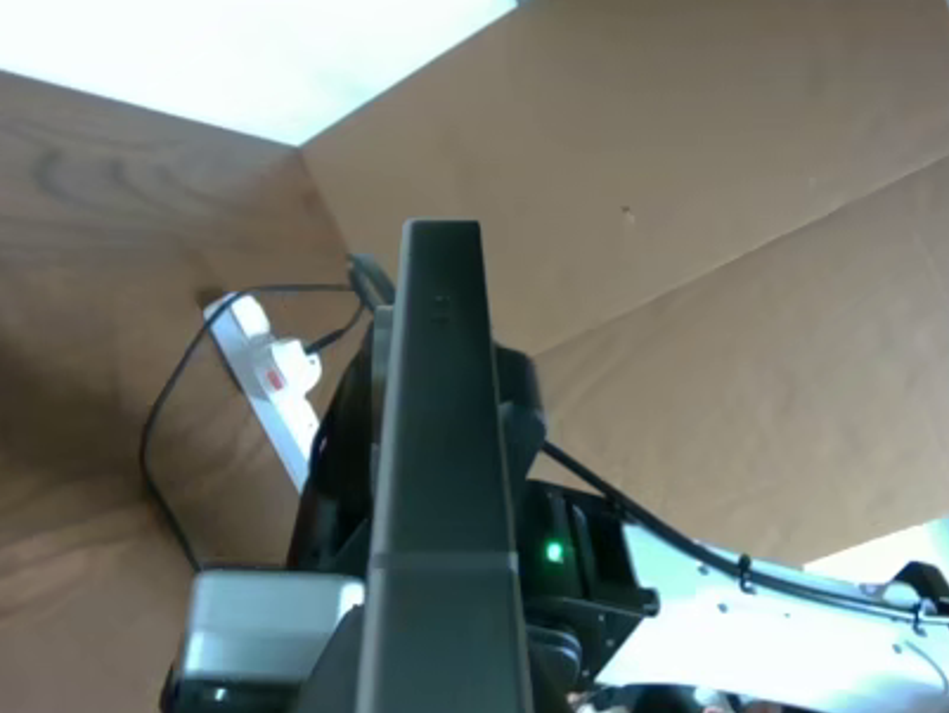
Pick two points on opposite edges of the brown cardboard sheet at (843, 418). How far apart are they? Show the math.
Real span ~ 38.7 cm
Edges: (762, 249), (897, 529)
Apparent span = sqrt((897 - 762)**2 + (529 - 249)**2) = 311 px
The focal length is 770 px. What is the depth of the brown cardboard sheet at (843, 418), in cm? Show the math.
Depth = focal length * real span / apparent span = 770 * 38.7 / 311 = 95.8 cm
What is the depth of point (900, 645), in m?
0.348
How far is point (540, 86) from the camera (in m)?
0.954
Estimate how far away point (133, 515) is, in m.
0.499
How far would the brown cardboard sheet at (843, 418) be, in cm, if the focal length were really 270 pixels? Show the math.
Depth = focal length * real span / apparent span = 270 * 38.7 / 311 = 33.6 cm
